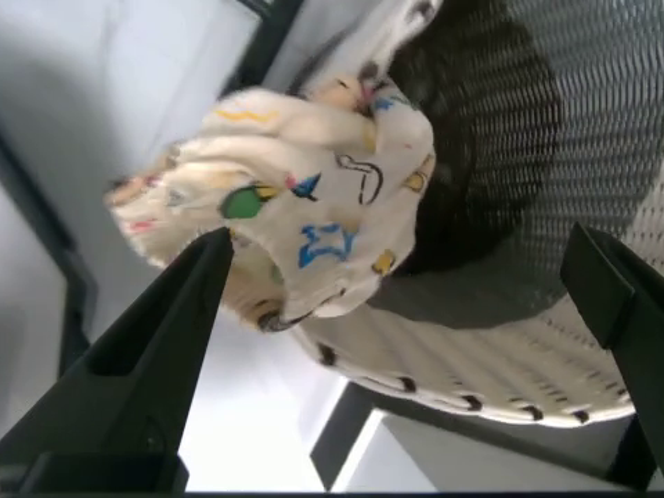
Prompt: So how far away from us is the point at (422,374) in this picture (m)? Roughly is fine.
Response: ~0.24 m

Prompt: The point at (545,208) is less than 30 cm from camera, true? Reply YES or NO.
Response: NO

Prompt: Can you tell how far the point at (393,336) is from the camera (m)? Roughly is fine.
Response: ~0.27 m

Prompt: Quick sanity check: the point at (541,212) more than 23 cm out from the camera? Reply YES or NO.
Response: YES

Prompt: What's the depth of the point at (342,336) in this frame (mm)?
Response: ~229 mm

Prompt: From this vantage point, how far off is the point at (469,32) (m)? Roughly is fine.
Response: ~0.55 m

